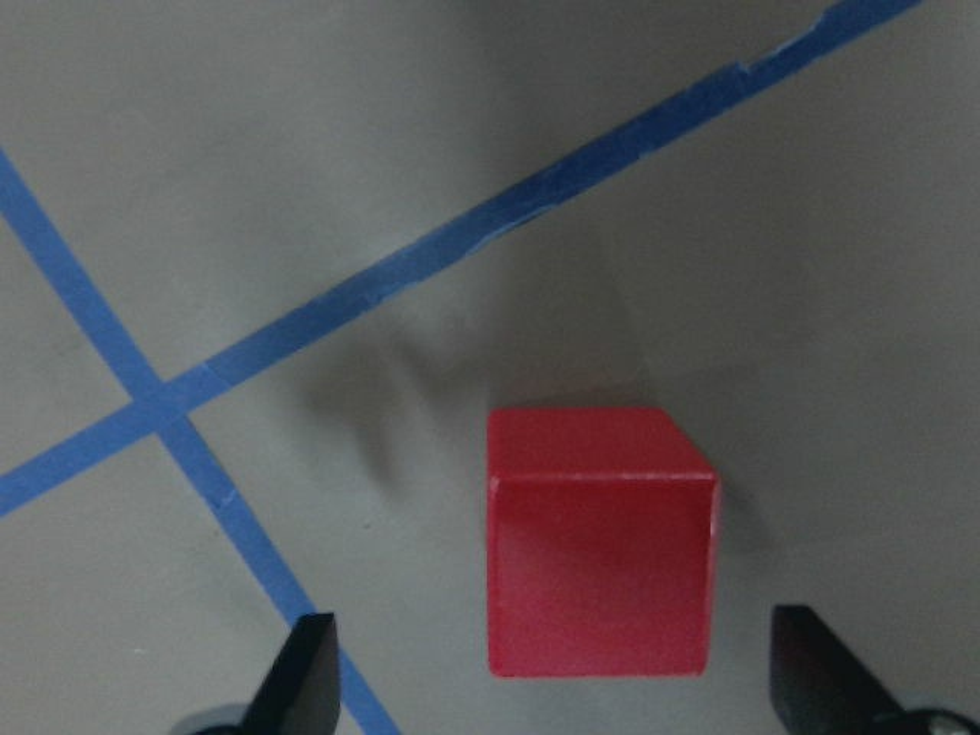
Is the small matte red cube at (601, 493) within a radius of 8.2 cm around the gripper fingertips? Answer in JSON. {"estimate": true}
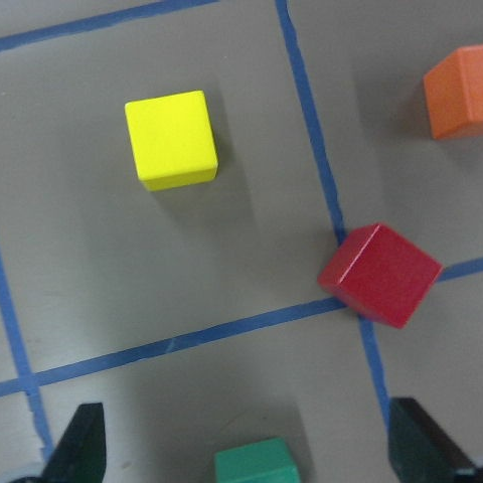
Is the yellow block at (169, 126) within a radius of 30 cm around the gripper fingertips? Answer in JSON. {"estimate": true}
